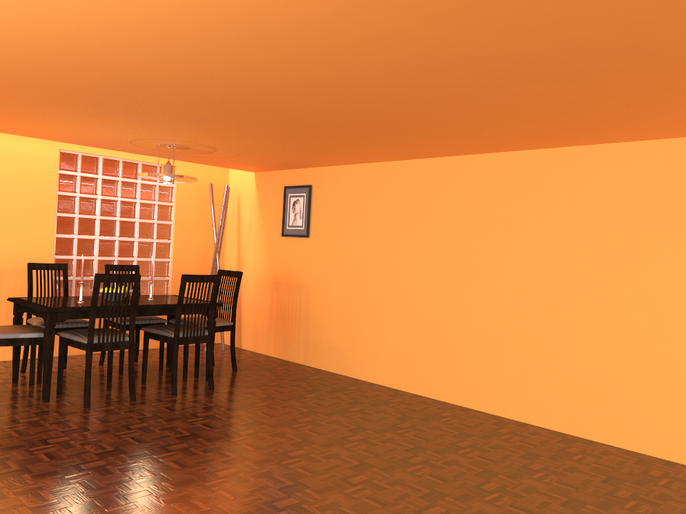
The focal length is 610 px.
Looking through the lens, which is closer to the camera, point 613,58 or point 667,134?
point 613,58

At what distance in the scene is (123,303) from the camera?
12.4 ft

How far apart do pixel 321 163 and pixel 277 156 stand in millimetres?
398

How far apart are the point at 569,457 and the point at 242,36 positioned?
2619 millimetres

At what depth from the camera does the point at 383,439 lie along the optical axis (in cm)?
334

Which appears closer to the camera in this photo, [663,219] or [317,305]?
[663,219]

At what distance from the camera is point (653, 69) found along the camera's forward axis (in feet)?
7.05

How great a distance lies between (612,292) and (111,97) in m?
2.89

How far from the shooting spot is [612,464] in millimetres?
3133

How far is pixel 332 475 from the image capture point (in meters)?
2.77

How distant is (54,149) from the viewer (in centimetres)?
499

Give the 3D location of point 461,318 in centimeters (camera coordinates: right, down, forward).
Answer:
(81, 42, 419)

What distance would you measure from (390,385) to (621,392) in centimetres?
170

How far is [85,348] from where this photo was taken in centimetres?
367

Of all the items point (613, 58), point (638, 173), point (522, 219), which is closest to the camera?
point (613, 58)

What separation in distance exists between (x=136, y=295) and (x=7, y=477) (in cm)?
145

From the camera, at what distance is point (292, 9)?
178 centimetres

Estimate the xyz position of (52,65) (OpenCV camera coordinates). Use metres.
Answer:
(-1.20, -0.79, 2.52)

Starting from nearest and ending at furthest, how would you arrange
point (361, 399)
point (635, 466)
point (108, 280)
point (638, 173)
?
point (635, 466) < point (638, 173) < point (108, 280) < point (361, 399)

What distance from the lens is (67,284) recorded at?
460 cm

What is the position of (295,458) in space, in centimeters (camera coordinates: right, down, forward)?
(-23, 98, 296)

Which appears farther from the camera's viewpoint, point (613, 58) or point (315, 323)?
point (315, 323)

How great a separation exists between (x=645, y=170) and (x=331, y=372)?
283 cm
